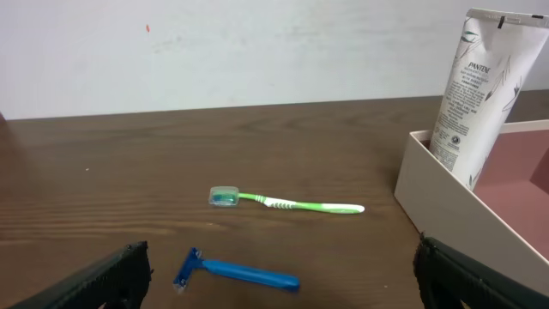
With respect to the camera, is the toothbrush @ (226, 196) moved farther or closer when it's brought to the tube @ (503, 37)?
=> closer
Which side of the image would the toothbrush @ (226, 196) move toward on its way to the tube @ (503, 37), the left or the right?
=> right
The toothbrush @ (226, 196) stays where it is. Does the tube @ (503, 37) need to move up or down in the image to get there?
=> down
